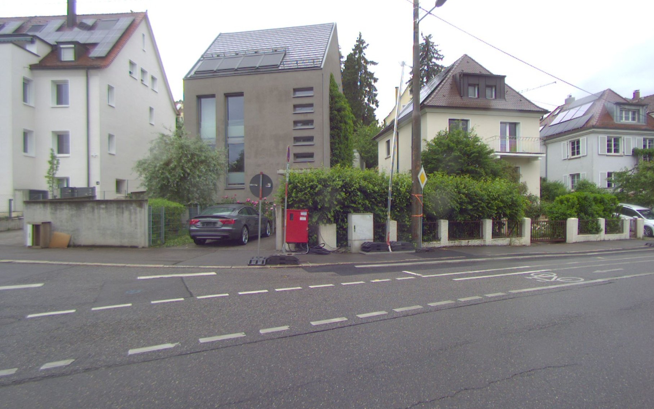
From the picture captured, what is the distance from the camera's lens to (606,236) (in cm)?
1852

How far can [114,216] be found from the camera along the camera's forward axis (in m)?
11.7

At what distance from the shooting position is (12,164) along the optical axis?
68.4ft

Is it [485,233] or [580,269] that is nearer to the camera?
[580,269]

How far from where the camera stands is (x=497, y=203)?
15.0 meters

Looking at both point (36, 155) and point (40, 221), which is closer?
point (40, 221)

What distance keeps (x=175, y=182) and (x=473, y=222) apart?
12787 millimetres

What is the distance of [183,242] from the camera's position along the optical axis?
40.7 feet

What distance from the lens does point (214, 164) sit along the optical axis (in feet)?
50.6

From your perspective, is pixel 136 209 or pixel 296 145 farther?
pixel 296 145

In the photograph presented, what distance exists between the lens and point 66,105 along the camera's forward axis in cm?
2208

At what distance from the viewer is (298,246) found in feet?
36.0

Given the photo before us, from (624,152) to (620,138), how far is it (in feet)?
4.26

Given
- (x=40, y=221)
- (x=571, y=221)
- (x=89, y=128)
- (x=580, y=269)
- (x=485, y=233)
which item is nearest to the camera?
(x=580, y=269)

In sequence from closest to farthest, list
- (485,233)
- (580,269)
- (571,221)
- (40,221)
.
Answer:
(580,269) < (40,221) < (485,233) < (571,221)

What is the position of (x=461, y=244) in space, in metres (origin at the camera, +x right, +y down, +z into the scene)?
(5.21, 1.50, 13.66)

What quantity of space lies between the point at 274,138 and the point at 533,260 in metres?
13.2

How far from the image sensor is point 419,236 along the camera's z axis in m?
13.2

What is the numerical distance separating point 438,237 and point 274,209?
6.34 meters

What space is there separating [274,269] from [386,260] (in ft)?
9.94

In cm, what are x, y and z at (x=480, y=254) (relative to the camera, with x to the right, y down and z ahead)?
(475, 151, 1091)

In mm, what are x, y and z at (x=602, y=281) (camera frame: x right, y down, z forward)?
(5816, 1575, 7406)

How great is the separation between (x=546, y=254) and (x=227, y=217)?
10859 mm
